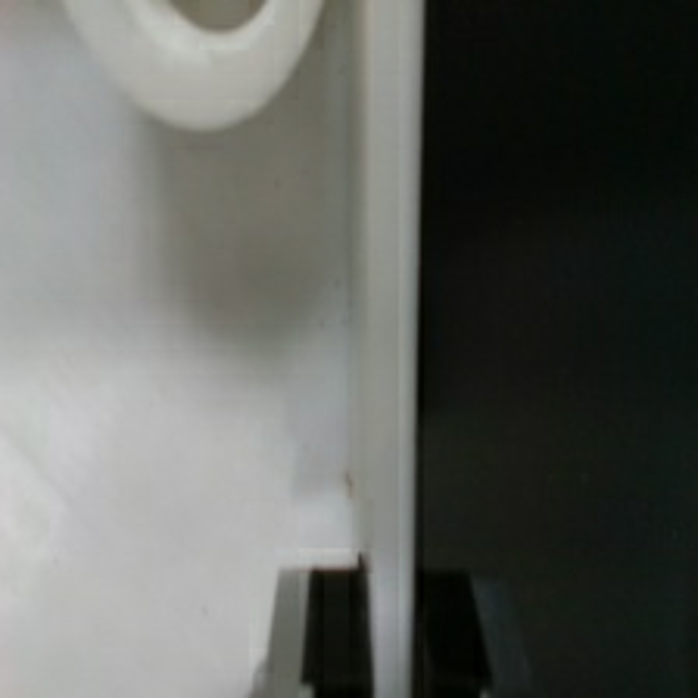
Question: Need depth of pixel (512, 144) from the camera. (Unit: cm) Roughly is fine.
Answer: Close to 9 cm.

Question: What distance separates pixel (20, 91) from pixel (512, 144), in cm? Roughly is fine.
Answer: Somewhere around 9 cm.

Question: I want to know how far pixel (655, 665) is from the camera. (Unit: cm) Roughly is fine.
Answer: Estimated at 12 cm.

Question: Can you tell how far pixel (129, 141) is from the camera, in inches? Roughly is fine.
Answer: I'd estimate 4 in.

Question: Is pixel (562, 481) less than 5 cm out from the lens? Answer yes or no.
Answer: no

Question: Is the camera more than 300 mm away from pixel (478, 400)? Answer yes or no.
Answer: no

